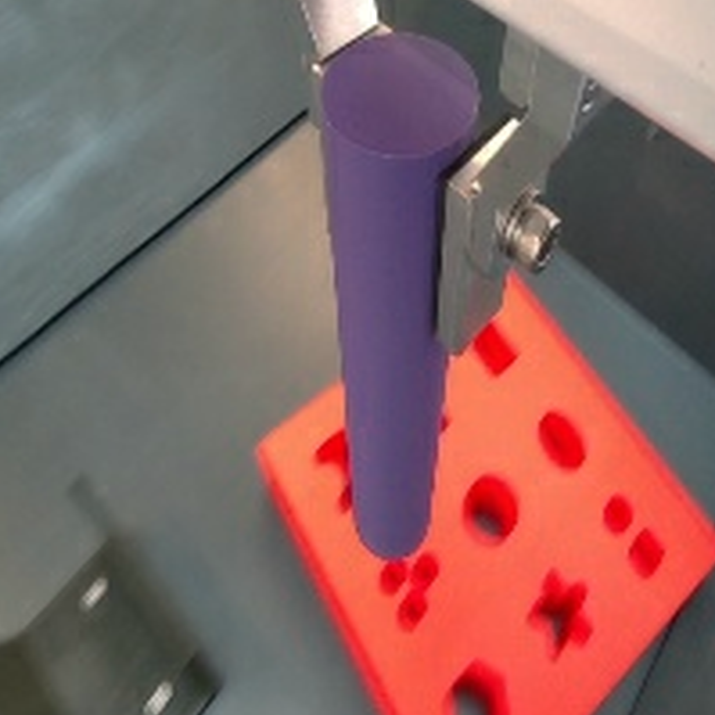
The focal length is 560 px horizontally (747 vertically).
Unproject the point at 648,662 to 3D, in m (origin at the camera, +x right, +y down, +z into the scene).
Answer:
(0.203, 0.160, 0.376)

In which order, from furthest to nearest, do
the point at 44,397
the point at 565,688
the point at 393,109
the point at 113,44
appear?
the point at 113,44
the point at 44,397
the point at 565,688
the point at 393,109

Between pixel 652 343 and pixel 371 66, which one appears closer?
pixel 371 66

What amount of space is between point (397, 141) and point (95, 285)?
477 mm

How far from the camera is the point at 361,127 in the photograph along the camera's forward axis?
116 mm

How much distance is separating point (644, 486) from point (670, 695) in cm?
10.2

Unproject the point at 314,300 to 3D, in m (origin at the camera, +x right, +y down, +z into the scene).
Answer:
(-0.038, -0.039, 0.512)

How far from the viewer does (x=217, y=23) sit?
22.45 inches

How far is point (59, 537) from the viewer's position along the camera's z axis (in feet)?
1.386

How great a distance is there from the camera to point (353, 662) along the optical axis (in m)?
0.382

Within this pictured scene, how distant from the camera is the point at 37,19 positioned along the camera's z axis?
496mm

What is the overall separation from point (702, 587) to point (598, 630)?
0.108 meters

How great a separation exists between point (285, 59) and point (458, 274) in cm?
54.4

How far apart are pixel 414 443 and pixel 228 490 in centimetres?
28.9

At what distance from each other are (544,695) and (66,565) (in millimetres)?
337

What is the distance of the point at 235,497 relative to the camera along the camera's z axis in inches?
17.12

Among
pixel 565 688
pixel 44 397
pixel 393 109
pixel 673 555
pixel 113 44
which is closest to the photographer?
pixel 393 109

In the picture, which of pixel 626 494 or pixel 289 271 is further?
pixel 289 271

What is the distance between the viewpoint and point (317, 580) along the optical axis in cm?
39.4

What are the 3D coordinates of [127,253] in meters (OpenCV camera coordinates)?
(-0.213, -0.073, 0.531)

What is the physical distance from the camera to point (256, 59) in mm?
590

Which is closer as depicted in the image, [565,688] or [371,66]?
[371,66]

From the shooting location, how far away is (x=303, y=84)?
0.614 meters
